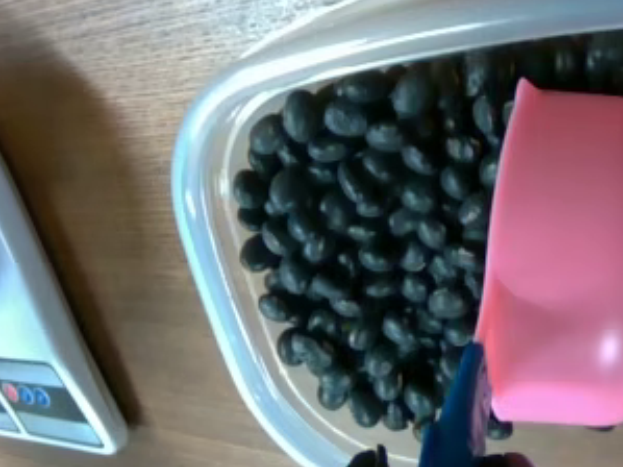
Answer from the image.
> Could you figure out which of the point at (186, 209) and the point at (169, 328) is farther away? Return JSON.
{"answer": "point at (169, 328)"}
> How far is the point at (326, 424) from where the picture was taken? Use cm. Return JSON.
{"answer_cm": 18.3}
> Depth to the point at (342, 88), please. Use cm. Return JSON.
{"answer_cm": 15.0}
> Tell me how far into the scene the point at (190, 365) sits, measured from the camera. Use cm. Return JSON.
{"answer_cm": 32.4}
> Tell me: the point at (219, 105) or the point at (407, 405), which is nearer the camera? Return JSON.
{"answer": "point at (219, 105)"}
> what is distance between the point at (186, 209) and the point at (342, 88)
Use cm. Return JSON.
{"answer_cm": 4.7}
